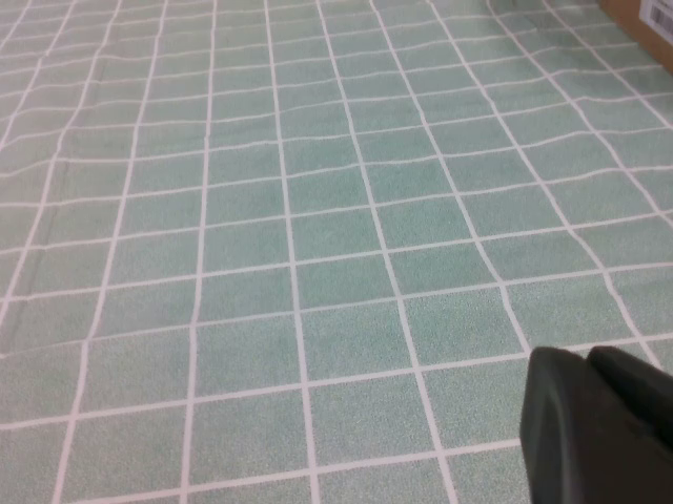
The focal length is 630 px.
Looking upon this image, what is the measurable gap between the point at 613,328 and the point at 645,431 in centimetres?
17.7

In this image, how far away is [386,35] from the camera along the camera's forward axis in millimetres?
461

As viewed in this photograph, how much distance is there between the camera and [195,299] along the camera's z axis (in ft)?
0.903

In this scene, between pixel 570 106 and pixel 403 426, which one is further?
pixel 570 106

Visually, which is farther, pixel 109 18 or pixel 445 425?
pixel 109 18

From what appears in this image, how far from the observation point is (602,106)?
363mm

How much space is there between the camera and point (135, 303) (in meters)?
0.276

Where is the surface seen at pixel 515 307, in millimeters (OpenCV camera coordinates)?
(74, 19, 257)

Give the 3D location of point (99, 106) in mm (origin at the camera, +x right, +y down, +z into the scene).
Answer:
(-151, -100, 415)

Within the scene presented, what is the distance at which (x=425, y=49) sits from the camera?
1.436ft

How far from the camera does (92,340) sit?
0.862 ft

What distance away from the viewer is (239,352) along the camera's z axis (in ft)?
0.824

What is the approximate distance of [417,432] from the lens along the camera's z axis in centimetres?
21.8

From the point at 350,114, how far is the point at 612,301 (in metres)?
0.193

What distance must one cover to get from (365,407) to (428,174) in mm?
146

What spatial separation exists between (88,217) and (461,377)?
205mm

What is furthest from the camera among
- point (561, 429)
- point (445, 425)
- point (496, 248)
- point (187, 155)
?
point (187, 155)

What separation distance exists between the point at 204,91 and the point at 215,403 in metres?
0.250

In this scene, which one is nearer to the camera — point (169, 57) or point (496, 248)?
point (496, 248)

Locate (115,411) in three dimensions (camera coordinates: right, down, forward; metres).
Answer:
(-0.080, 0.056, 0.236)

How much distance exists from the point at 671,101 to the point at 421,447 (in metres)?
0.265

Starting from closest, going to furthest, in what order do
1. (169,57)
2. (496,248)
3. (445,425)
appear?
(445,425) < (496,248) < (169,57)

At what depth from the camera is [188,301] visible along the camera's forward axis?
10.81 inches
